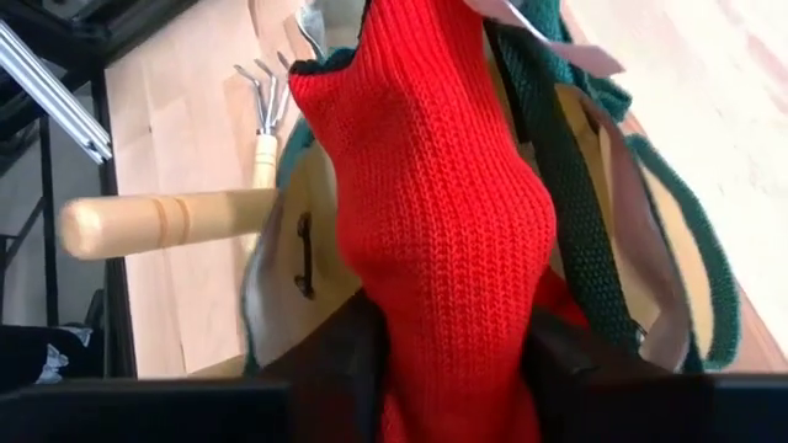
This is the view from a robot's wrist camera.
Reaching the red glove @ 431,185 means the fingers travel 0.005 m to the left, 0.037 m up and 0.025 m back.
